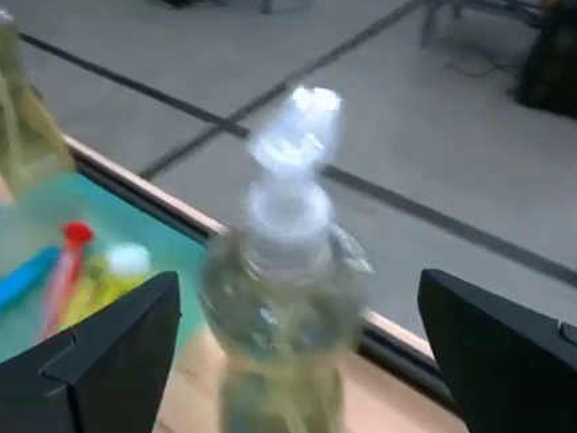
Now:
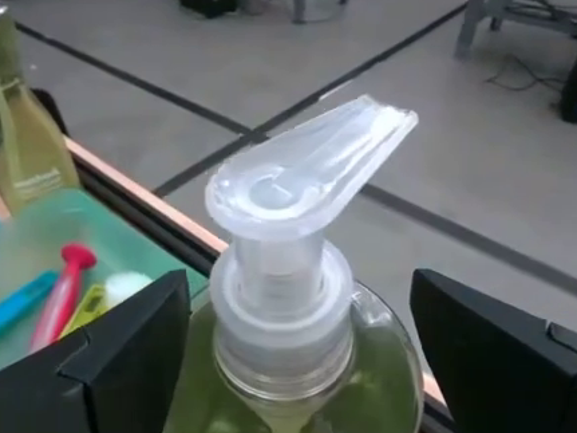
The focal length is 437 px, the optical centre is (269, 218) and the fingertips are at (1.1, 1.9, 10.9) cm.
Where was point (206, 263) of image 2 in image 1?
[199, 237]
